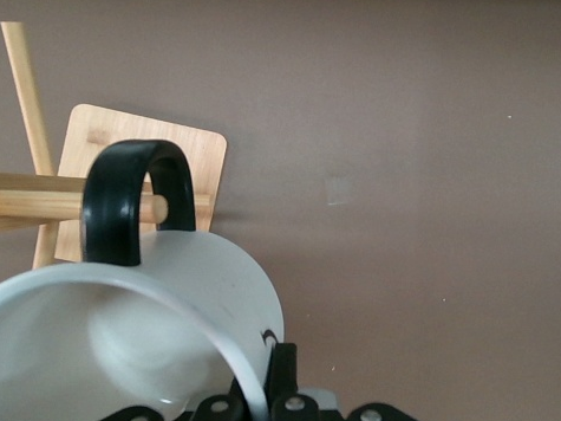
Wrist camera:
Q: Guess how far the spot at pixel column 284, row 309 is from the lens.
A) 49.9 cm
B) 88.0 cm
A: A)
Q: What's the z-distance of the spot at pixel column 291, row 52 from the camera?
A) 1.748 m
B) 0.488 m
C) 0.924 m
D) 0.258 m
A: B)
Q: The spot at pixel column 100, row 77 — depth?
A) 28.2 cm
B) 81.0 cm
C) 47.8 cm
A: C)
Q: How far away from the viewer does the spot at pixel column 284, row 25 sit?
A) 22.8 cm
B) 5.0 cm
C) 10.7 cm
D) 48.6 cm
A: D)
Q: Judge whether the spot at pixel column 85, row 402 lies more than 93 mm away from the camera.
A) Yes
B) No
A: A)
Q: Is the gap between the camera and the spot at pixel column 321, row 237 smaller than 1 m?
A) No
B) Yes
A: B)
